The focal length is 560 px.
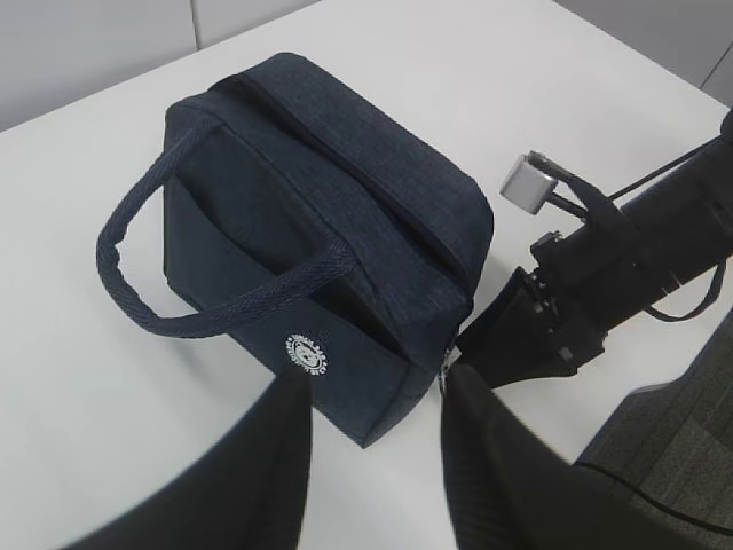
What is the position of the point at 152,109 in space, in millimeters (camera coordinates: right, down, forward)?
(-222, -152, 588)

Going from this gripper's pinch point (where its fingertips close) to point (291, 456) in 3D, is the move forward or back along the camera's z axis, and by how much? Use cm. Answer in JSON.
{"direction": "back", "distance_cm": 2.4}

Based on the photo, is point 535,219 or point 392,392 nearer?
point 392,392

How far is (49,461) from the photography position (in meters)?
0.39

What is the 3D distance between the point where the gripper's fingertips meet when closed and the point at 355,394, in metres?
0.26

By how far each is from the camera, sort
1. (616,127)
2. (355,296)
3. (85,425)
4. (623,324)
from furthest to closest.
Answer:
(616,127) → (623,324) → (85,425) → (355,296)

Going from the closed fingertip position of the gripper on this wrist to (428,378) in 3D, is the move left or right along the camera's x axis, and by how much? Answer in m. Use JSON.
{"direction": "right", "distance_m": 0.034}

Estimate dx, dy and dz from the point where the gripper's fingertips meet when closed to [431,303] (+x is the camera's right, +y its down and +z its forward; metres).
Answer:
(0.033, -0.010, 0.189)

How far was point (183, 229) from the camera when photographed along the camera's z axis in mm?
397

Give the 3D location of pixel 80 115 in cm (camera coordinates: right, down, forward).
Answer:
(-28.9, -14.2, 57.3)

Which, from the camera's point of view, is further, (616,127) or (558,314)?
(616,127)

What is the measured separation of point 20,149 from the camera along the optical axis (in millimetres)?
539

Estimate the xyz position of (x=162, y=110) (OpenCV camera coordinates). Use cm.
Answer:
(-21.3, -15.1, 58.9)

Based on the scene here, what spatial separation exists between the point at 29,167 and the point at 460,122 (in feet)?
1.43

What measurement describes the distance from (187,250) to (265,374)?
0.370 ft

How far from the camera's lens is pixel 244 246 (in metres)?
0.36

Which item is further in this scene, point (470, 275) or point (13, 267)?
point (13, 267)

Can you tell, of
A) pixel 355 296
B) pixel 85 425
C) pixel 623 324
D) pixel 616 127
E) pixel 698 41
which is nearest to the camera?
pixel 355 296

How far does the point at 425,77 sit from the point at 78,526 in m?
0.55

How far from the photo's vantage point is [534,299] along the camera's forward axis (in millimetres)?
353

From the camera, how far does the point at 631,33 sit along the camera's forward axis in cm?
104.4

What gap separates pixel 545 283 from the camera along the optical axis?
0.35m

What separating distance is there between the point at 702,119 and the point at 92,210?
0.68m

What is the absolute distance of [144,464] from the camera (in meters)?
0.39

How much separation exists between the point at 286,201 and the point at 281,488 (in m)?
0.23

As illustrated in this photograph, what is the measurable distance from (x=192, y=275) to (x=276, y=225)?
0.427 feet

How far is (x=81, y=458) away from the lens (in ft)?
1.28
